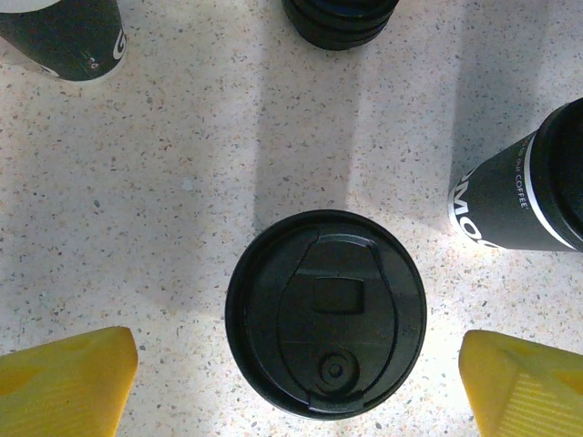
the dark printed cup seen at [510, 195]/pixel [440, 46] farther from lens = pixel [440, 46]
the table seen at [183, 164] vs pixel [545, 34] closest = the table seen at [183, 164]
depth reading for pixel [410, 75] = 29.8cm
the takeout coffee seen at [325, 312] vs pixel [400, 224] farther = pixel [400, 224]
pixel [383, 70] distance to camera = 29.5cm
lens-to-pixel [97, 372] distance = 7.8cm
